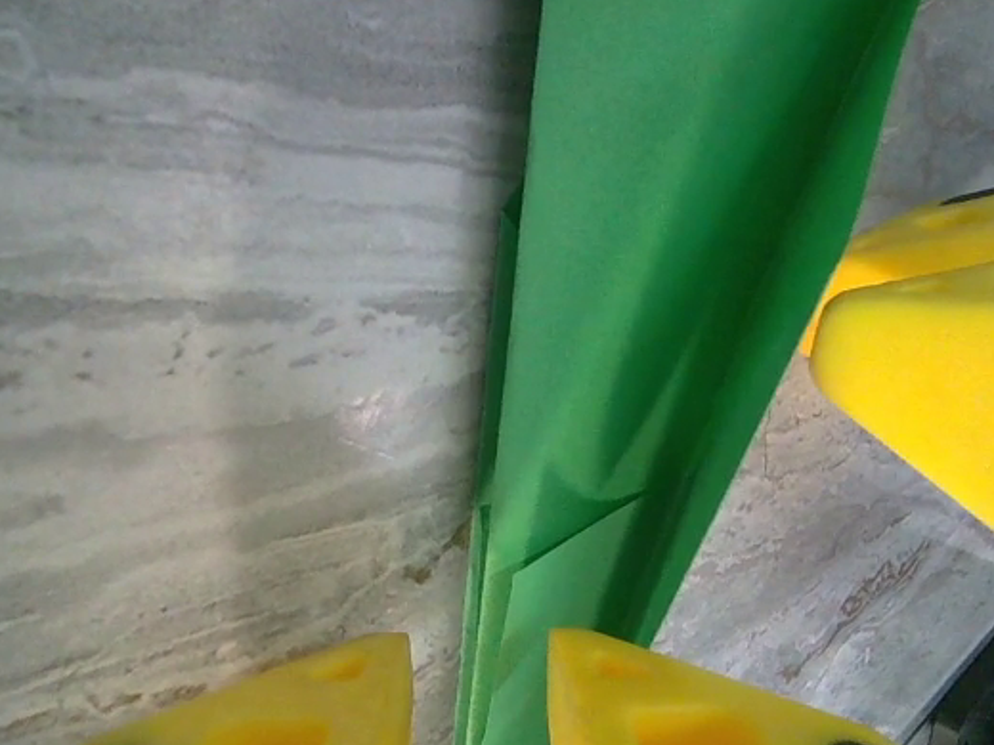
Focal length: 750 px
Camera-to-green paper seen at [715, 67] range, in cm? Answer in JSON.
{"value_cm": 10.0}

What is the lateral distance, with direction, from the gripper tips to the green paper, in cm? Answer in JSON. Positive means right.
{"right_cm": 3.2}

